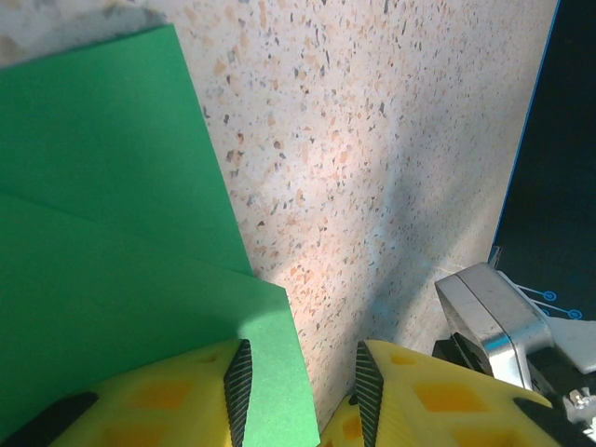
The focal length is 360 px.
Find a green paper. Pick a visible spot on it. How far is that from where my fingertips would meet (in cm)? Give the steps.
Where the fingertips would meet: at (302, 356), depth ≈ 9.3 cm
Green paper: at (106, 144), depth ≈ 5.6 cm
Forward = object depth − fingertip depth = 5.6 − 9.3 = -3.7 cm
Right of the fingertips ≈ -3.1 cm
Down from the fingertips ≈ -4.6 cm
Total distance = √(forward² + right² + down²) = √((-3.7)² + (-3.1)² + (-4.6)²) = 6.7 cm
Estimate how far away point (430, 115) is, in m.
0.172
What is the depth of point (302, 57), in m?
0.088
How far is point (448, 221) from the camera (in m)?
0.259
